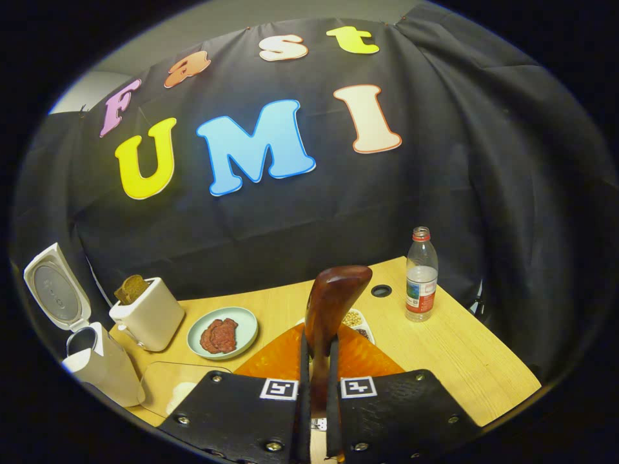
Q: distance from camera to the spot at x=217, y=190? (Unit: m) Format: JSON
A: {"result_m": 0.600}
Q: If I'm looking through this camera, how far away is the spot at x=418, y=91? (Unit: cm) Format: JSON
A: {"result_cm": 48.8}
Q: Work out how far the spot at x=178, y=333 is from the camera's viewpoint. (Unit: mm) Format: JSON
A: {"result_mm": 444}
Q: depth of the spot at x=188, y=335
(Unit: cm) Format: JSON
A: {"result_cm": 39.9}
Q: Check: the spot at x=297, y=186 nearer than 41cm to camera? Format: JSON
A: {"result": false}
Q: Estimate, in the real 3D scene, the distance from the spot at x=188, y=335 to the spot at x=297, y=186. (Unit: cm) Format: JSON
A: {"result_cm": 56.7}
